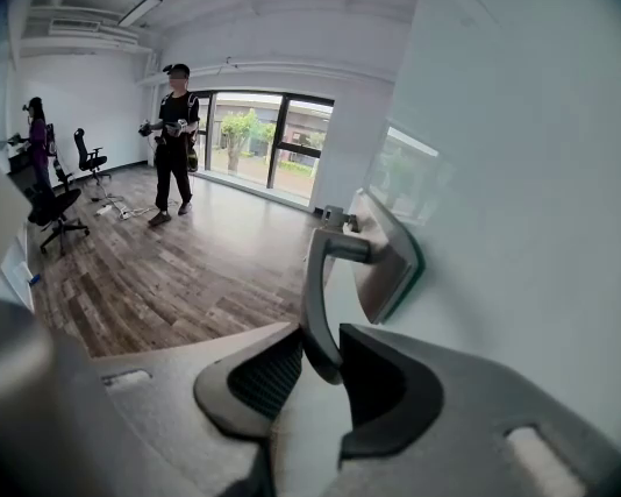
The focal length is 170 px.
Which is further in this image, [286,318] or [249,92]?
[249,92]

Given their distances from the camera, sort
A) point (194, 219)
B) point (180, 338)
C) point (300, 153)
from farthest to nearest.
1. point (300, 153)
2. point (194, 219)
3. point (180, 338)

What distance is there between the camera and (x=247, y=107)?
8.736ft

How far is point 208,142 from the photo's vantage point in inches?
122.93

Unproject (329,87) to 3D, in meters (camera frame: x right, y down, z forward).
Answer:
(0.254, -2.348, 1.965)

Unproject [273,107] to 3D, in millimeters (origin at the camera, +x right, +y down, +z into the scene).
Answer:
(-687, -2481, 2536)

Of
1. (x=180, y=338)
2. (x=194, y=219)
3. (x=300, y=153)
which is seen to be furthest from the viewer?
(x=300, y=153)

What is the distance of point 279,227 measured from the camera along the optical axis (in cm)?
233.1

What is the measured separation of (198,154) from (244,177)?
138.4 centimetres

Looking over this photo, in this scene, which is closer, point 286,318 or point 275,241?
point 286,318

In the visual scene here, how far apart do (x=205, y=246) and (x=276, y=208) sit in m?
1.400

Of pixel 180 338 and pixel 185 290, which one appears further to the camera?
pixel 185 290

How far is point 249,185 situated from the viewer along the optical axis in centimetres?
319.4

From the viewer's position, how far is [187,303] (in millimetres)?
1130

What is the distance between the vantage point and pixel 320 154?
2692 mm

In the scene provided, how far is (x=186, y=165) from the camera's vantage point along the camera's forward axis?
173.5cm

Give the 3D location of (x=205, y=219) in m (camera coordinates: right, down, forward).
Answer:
(-1.356, -0.355, 2.059)

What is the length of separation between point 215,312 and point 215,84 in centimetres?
401.2

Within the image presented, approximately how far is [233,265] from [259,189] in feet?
6.762

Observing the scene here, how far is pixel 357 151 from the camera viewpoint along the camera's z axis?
229.0 cm

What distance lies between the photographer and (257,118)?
107.07 inches

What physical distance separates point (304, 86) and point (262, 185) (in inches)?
76.58

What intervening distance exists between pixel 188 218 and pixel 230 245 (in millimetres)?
791
